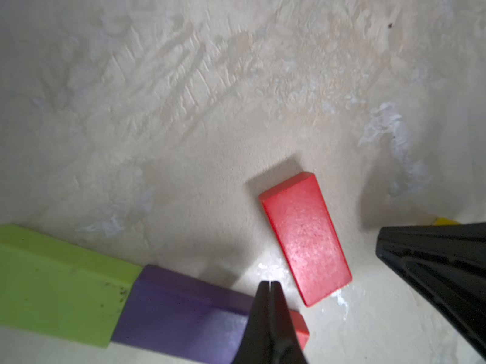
### Need to know how long the dark red block seen at (292,202) is before moving on. [centimeters] A rough figure will do.
6

### Ignore everything else; how wide is the dark red block seen at (292,202)? [centimeters] A rough figure will do.
3

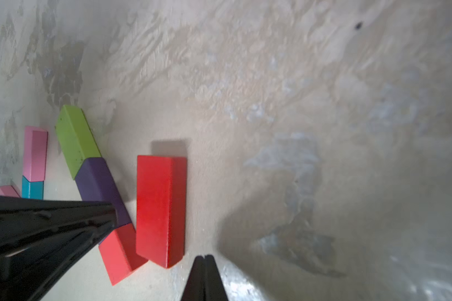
### Need to know how long the long red block seen at (162,172) is before moving on. [centimeters] A rough figure will do.
6

